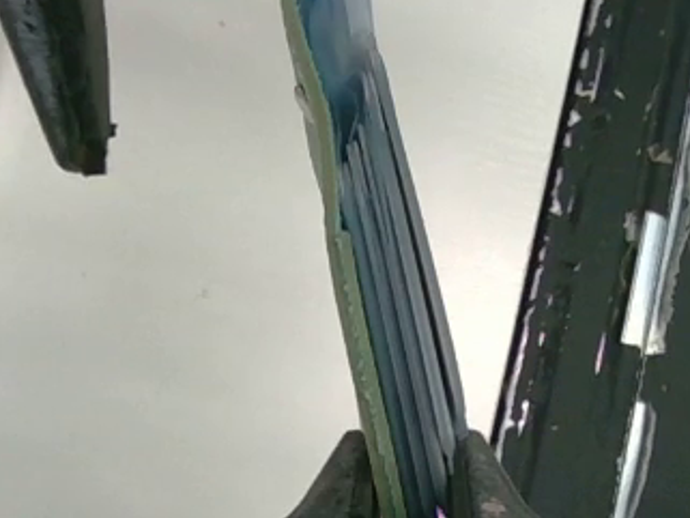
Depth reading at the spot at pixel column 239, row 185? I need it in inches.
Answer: About 17.5 inches.
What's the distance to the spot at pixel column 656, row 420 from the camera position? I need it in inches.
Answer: About 16.7 inches.
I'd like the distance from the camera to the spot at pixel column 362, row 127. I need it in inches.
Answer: About 5.0 inches.
